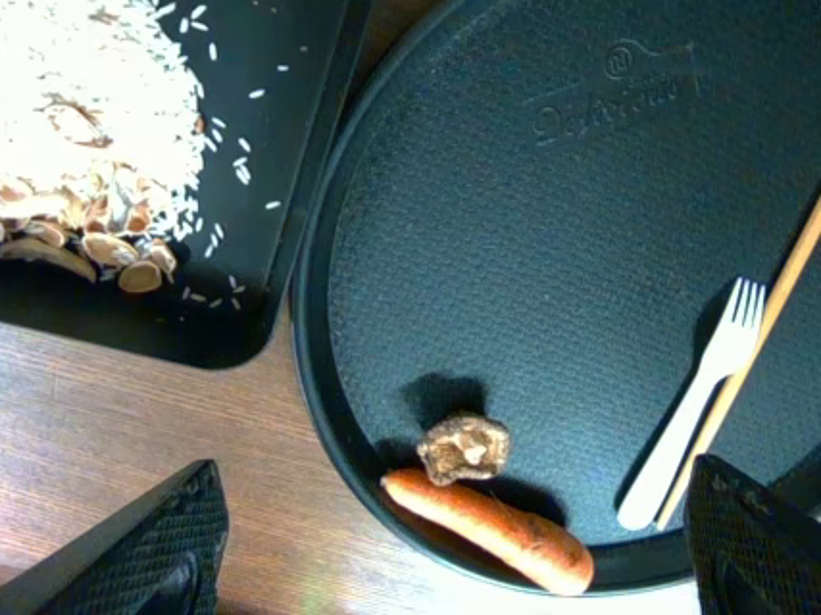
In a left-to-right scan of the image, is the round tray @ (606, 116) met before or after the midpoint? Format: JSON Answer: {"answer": "after"}
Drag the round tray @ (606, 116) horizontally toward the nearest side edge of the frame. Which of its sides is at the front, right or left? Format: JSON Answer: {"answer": "right"}
